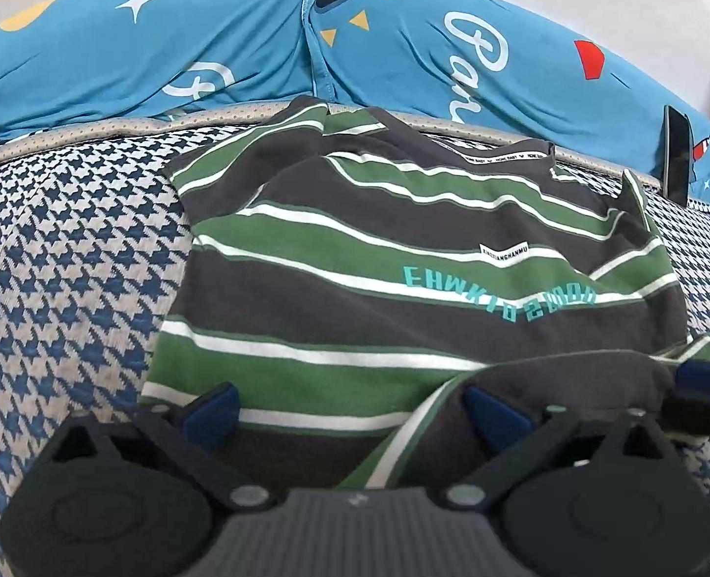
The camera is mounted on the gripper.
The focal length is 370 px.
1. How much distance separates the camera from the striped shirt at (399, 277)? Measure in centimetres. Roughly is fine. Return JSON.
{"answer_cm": 20}
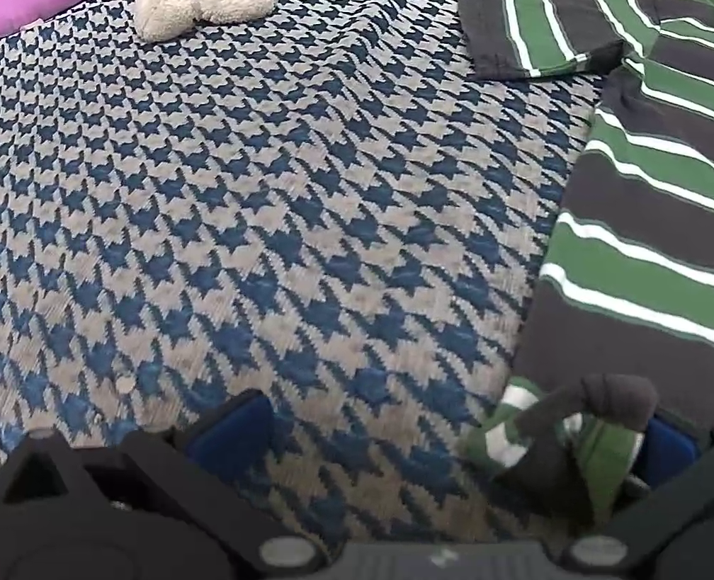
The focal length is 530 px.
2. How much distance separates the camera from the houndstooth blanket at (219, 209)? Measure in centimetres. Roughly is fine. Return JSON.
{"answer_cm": 22}
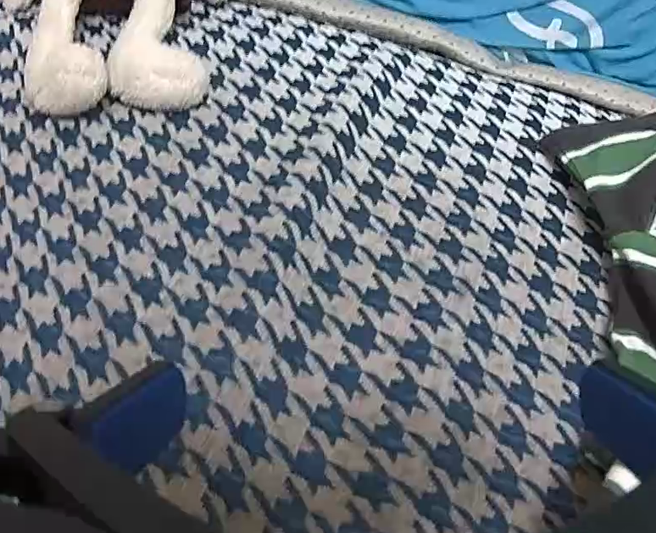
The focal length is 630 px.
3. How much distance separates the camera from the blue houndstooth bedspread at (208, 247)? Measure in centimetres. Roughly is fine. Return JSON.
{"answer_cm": 29}
